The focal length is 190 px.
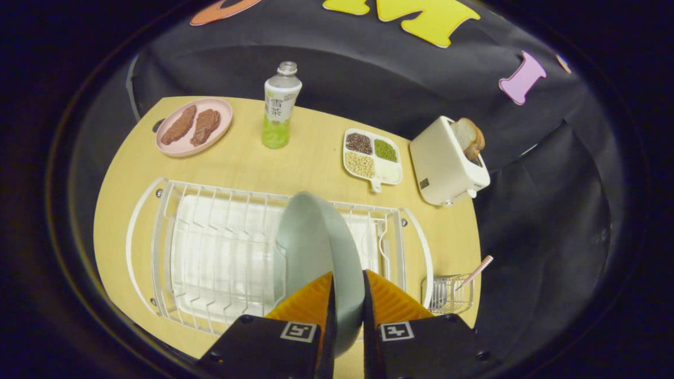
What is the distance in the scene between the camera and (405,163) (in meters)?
0.50

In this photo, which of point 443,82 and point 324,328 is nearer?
point 324,328

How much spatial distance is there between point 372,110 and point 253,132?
35.7 centimetres

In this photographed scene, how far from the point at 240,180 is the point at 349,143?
271 mm

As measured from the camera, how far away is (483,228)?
2.425 ft

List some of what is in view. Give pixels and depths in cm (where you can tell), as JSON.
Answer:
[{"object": "wooden table", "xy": [246, 162], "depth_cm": 34.6}, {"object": "small wire basket", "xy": [447, 293]}, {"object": "white wire dish rack", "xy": [217, 254]}, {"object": "pink striped handle", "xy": [476, 272], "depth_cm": 23.5}, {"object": "pale green plate", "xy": [316, 242]}]

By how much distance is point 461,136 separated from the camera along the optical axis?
35.8cm

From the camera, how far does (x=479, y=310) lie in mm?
522

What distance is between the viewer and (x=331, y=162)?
418mm

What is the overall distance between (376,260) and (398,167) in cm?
27.0

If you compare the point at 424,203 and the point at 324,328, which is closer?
the point at 324,328

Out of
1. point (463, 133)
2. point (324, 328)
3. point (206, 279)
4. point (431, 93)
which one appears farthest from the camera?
point (431, 93)

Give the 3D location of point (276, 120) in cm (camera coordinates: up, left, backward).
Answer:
(14.6, 11.2, -30.5)

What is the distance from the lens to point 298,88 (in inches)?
9.78

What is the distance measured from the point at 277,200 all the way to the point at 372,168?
0.23m

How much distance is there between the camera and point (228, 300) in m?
0.21

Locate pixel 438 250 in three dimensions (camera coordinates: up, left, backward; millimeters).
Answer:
(-170, -247, -386)

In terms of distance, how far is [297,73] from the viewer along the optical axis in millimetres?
405
